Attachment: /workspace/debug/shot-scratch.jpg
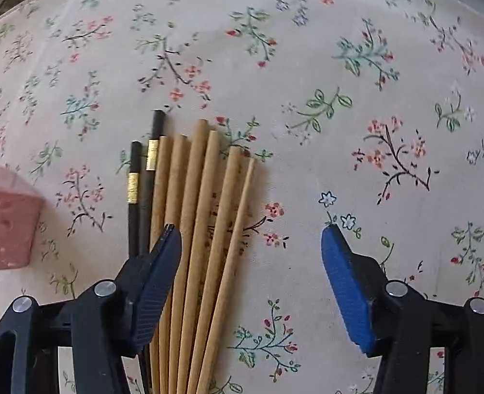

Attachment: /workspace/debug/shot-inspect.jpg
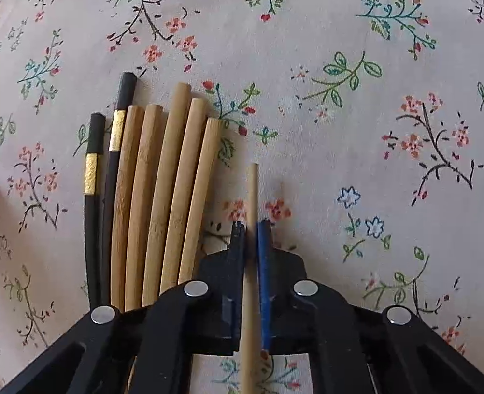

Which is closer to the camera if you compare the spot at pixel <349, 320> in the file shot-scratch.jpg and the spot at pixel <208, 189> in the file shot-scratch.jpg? the spot at pixel <349, 320> in the file shot-scratch.jpg
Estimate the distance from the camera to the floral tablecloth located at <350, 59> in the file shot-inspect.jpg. 0.13 metres
